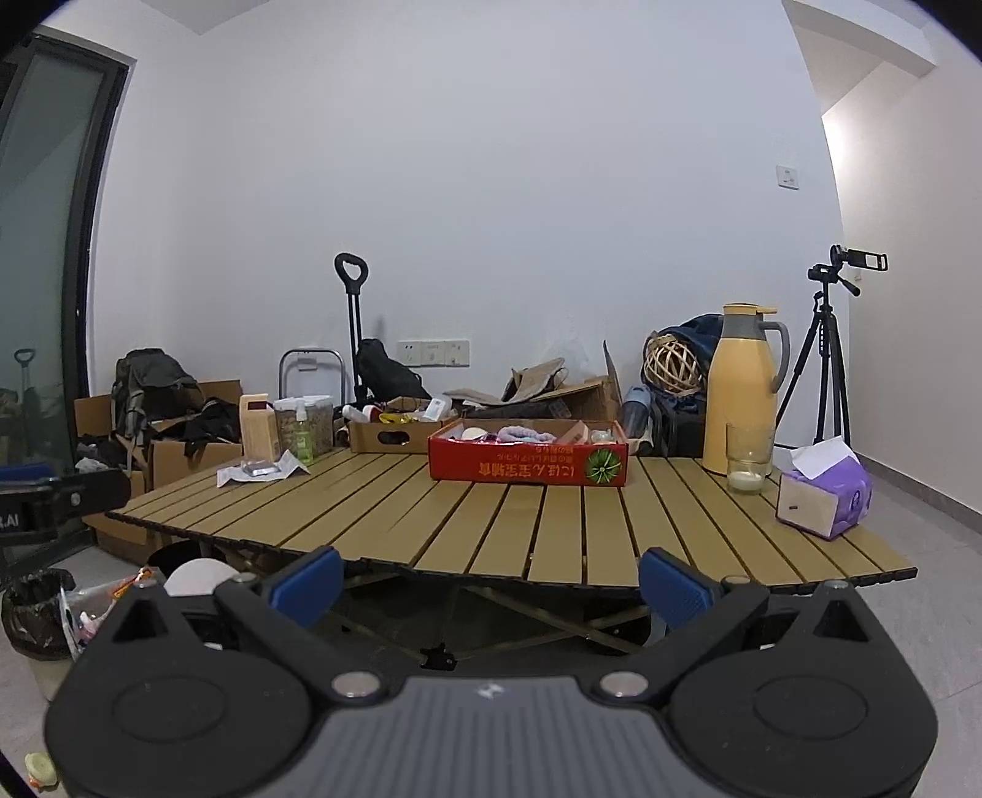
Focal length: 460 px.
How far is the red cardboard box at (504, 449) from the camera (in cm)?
74.9
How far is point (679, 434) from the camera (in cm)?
89.5
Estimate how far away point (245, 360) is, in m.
1.66
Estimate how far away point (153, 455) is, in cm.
108.3
